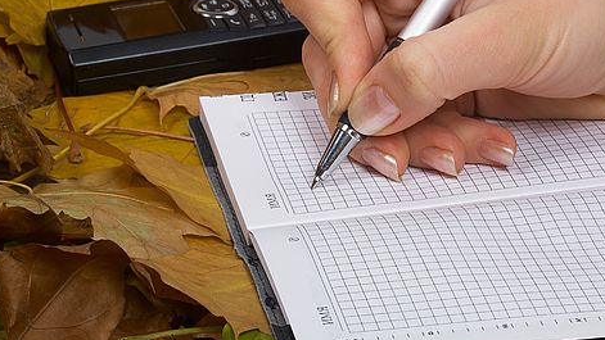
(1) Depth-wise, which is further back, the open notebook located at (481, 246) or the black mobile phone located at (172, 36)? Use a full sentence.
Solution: Comparing the open notebook located at (481, 246) with the black mobile phone located at (172, 36), the object at greater depth is the black mobile phone.
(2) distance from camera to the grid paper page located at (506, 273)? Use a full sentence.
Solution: The distance between the lens and the grid paper page located at (506, 273) is 58.1 centimetres.
